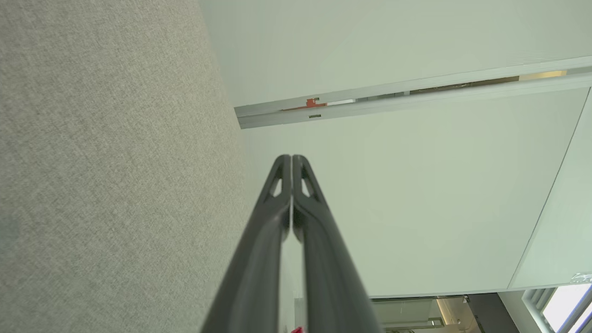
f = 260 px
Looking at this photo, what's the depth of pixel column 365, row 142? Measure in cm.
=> 80.7 centimeters
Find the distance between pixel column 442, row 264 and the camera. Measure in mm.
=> 1103 millimeters
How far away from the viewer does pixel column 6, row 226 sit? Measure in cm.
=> 11.3 centimeters
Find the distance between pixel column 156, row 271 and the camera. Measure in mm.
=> 210 millimeters
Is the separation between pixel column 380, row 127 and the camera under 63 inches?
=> yes
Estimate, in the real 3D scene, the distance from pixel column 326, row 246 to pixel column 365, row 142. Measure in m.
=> 0.773 meters
